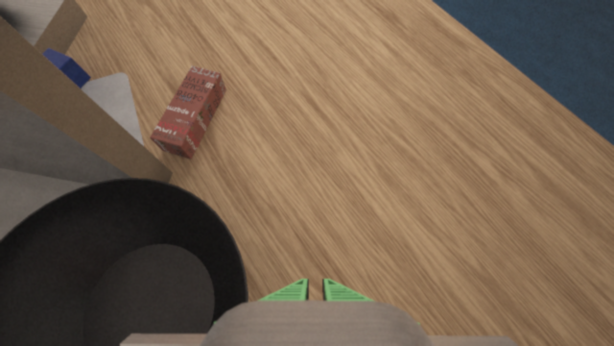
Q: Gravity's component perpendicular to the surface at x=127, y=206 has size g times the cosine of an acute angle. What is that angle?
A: 59 deg
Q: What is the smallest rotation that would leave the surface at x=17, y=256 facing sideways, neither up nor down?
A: 21 deg
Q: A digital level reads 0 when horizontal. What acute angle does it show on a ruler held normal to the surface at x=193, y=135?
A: 1 deg
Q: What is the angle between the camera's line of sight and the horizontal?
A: 68 deg
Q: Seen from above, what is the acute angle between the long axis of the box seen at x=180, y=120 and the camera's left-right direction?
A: 73 deg
